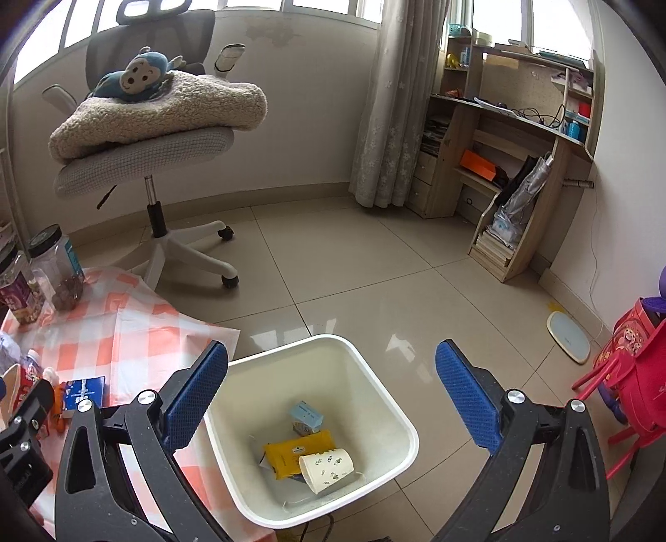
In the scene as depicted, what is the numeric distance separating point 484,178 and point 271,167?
1.125 m

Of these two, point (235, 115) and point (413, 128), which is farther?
point (413, 128)

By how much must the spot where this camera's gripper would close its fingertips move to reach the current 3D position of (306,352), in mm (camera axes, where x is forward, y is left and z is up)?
(225, 40, -78)

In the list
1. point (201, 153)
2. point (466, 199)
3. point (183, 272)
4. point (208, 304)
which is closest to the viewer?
point (201, 153)

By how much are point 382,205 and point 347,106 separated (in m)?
0.582

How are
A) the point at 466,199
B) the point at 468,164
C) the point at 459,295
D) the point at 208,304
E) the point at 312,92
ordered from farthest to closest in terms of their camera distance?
1. the point at 466,199
2. the point at 468,164
3. the point at 312,92
4. the point at 459,295
5. the point at 208,304

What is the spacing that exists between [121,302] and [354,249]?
2.800 feet

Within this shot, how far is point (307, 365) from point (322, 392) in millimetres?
86

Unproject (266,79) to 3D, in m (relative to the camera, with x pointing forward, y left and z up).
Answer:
(0.922, 0.311, 0.905)

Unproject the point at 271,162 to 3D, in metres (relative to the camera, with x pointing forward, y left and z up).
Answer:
(1.204, 0.317, 0.563)

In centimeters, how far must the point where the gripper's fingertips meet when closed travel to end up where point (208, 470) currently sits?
24.7

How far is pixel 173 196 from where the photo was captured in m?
1.065

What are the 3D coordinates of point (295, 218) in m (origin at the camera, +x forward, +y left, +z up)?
(1.207, 0.181, 0.258)

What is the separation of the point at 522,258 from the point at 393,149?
2.629ft

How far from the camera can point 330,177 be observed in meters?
1.393

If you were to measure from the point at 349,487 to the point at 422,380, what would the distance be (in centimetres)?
33.7

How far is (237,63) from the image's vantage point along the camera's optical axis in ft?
2.668

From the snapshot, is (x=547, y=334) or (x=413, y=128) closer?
(x=547, y=334)

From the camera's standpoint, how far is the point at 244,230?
3.548 ft

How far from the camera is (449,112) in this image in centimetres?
109.3

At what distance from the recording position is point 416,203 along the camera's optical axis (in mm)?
1380

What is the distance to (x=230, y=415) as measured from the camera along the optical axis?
0.329 m

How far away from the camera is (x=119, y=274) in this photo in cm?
42.8

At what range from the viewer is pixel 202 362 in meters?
0.086

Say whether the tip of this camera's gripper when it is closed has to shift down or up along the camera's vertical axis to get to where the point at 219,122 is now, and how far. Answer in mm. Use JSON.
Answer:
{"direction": "up", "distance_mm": 369}

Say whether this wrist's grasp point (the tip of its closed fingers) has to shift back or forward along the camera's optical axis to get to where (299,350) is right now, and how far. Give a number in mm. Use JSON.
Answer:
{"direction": "forward", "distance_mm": 220}

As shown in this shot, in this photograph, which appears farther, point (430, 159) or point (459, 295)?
point (430, 159)
